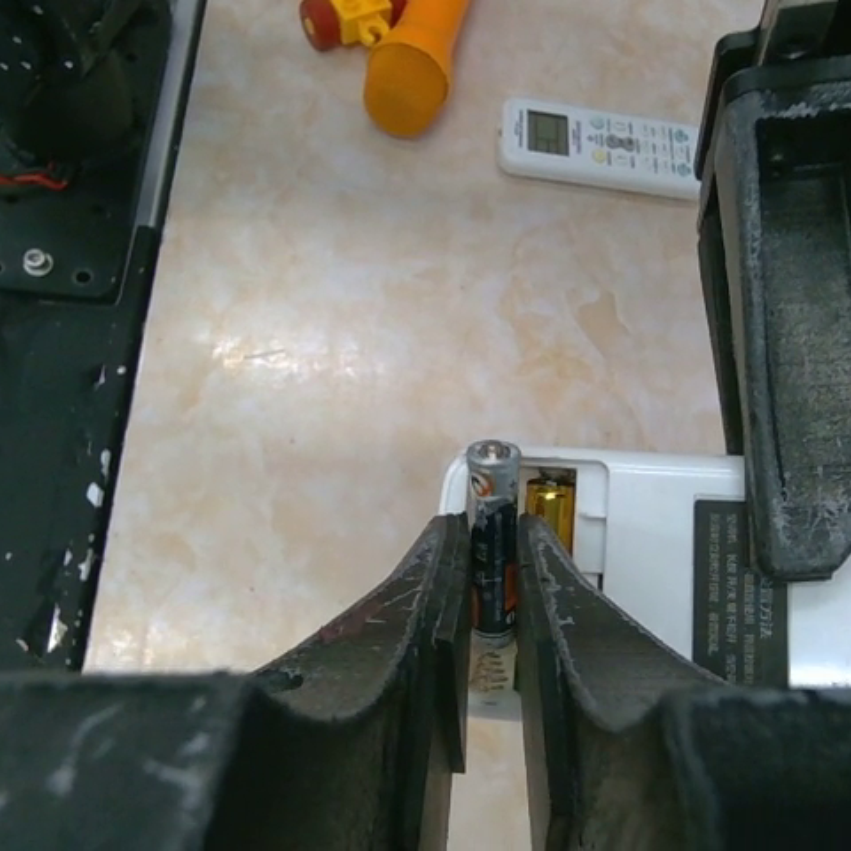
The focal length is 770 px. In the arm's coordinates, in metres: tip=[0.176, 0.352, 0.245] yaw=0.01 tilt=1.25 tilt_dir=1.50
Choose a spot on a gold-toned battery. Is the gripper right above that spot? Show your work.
Gold-toned battery: at (550, 497)
Spot straight below the gripper: (490, 536)
Gap right in the picture ≈ 0.010 m
Gap up in the picture ≈ 0.007 m
Picture right, in the arm's axes = (cos(yaw), sin(yaw)) = (cos(0.01), sin(0.01)) = (1.000, 0.010)
Picture up, in the arm's axes = (-sin(yaw), cos(yaw)) = (-0.010, 1.000)
Move = gap right × picture right + gap up × picture up = 0.010 × (1.000, 0.010) + 0.007 × (-0.010, 1.000) = (0.010, 0.007) m
Goal = tip + move = (0.176, 0.352) + (0.010, 0.007) = (0.186, 0.359) m
Distance to move = √(0.010² + 0.007²) = 0.012 m
Lined up (within 0.02 m)? 0.012 < 0.02, so yes
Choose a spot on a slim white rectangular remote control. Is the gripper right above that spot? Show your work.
Slim white rectangular remote control: at (564, 142)
Spot straight below the gripper: (490, 536)
Gap right in the picture ≈ 0.086 m
Gap up in the picture ≈ 0.290 m
Picture right, in the arm's axes = (cos(yaw), sin(yaw)) = (cos(0.01), sin(0.01)) = (1.000, 0.010)
Picture up, in the arm's axes = (-sin(yaw), cos(yaw)) = (-0.010, 1.000)
Move = gap right × picture right + gap up × picture up = 0.086 × (1.000, 0.010) + 0.290 × (-0.010, 1.000) = (0.083, 0.291) m
Goal = tip + move = (0.176, 0.352) + (0.083, 0.291) = (0.259, 0.643) m
Distance to move = √(0.083² + 0.291²) = 0.303 m
Lined up (within 0.02 m)? 0.303 ≥ 0.02, so no
